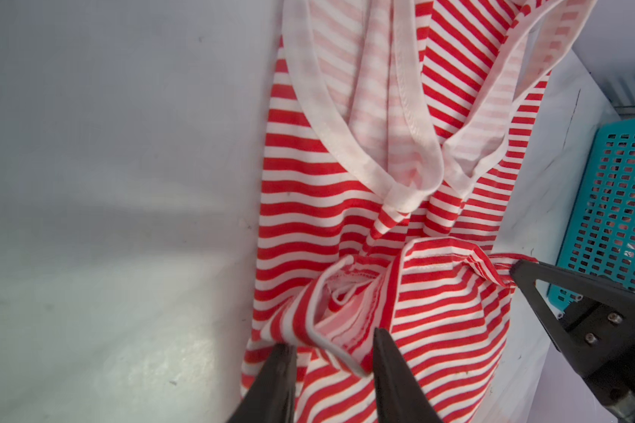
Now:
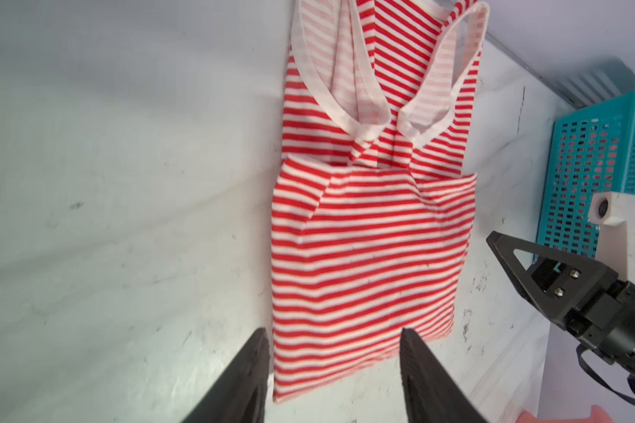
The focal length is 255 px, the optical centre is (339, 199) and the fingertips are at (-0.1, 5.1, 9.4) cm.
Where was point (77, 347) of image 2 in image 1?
out of view
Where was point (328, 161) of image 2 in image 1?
[339, 241]
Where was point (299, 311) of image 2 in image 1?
out of view
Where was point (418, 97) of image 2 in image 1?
[471, 122]
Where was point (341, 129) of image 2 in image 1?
[360, 184]
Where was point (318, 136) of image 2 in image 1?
[324, 202]
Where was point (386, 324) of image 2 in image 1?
out of view
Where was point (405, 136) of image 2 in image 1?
[452, 187]
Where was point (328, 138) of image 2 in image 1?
[342, 206]
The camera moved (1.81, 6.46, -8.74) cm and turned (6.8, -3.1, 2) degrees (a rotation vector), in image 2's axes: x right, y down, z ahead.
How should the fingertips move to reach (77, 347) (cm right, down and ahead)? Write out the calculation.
In image 1: out of view, so can't triangulate
Depth ≈ 15.1 cm
Right of the camera ≈ -15.6 cm
Down from the camera ≈ 8.2 cm
Offset = (right, down, depth) − fingertips = (-15.6, 8.2, 15.1) − (-0.1, 5.1, 9.4) = (-15.5, 3.1, 5.7) cm
Between the fingers? no
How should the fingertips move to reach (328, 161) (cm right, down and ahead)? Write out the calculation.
In image 1: (339, 241)
Lens distortion: small
Corrected for the turn = (339, 241) rotated by (-6.8, 3.1, -2) degrees = (355, 273)
Parallax in y = 273 − 161 = 112 px
Pixels from centre = 273 − 199 = 74 px
Depth = (focal length × move down − pixels from centre × move ahead) / parallax = (255 × 6.46 − 74 × (-8.74)) / 112 = (1647.3 − (-646.76)) / 112 = 2294.06 / 112 = 20.5 cm
Right of the camera ≈ -0.8 cm
Down from the camera ≈ -2.9 cm
Offset = (right, down, depth) − fingertips = (-0.8, -2.9, 20.5) − (-0.1, 5.1, 9.4) = (-0.7, -8.0, 11.1) cm
Between the fingers? no
